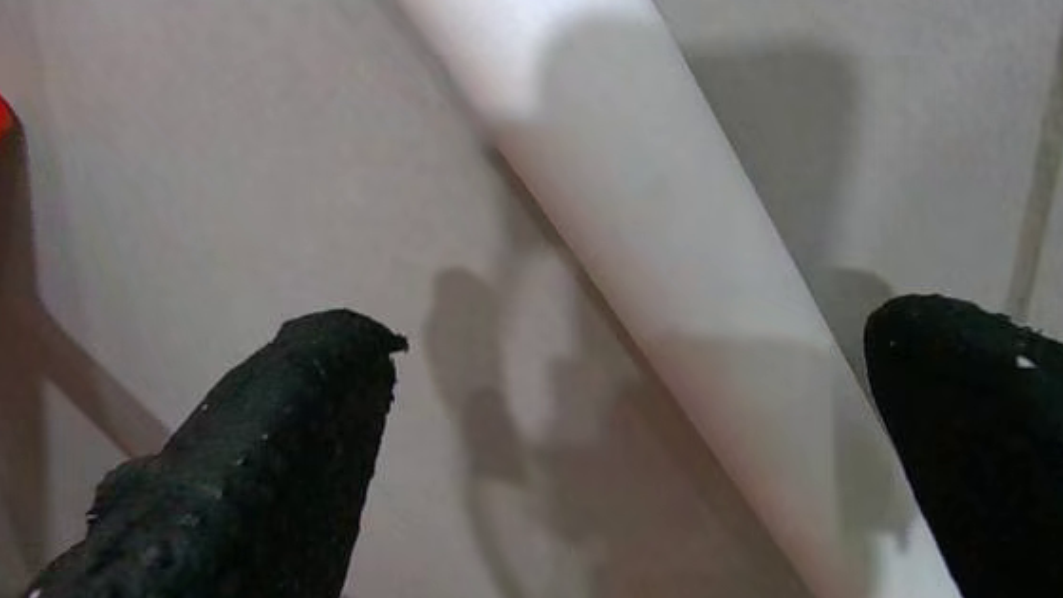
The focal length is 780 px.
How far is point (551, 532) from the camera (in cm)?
22.0
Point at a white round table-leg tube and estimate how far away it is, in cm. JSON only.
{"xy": [608, 171], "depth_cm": 11.4}
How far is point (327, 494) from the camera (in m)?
0.077
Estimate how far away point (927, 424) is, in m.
0.086
